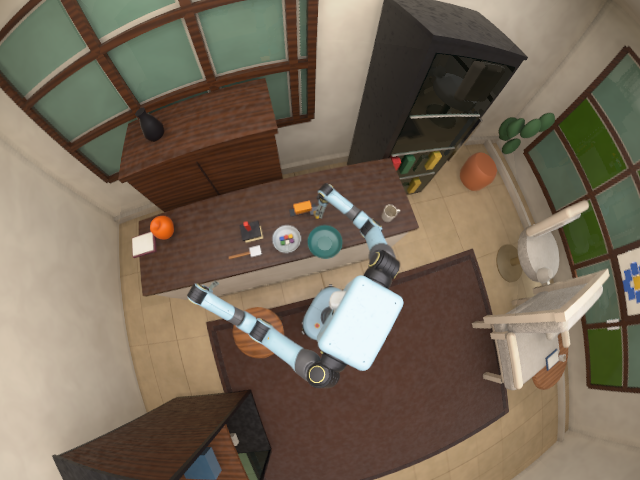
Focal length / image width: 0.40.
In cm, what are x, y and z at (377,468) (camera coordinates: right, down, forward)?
(62.1, 246.9, 192.1)

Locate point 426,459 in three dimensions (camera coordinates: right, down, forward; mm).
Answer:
(1202, 2478, 1941)

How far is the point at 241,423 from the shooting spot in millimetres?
2014

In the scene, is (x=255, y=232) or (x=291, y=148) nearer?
(x=255, y=232)

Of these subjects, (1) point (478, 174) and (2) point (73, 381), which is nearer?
(2) point (73, 381)

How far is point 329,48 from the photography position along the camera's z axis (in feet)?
4.72

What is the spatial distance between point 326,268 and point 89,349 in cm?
253.8

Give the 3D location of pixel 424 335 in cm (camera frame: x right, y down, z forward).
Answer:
(108.5, 99.2, 236.9)

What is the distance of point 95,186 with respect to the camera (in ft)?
6.16

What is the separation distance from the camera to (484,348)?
2.32 metres

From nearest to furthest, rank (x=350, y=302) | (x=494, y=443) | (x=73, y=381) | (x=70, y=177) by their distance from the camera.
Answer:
(x=350, y=302), (x=73, y=381), (x=70, y=177), (x=494, y=443)

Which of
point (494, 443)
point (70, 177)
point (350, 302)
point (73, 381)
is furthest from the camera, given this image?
point (494, 443)

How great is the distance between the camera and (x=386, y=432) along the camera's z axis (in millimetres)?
2060

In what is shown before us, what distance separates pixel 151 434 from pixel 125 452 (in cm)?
32.2

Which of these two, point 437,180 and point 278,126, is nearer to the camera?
point 278,126

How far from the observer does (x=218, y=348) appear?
2.26 meters

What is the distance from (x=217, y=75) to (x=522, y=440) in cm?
530.8

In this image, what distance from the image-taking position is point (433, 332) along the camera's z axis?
7.805ft

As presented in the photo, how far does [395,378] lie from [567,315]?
67.55 inches

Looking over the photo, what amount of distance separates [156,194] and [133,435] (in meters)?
1.75

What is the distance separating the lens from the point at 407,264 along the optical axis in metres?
2.60

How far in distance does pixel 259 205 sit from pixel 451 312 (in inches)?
87.95

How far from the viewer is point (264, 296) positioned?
2458 mm
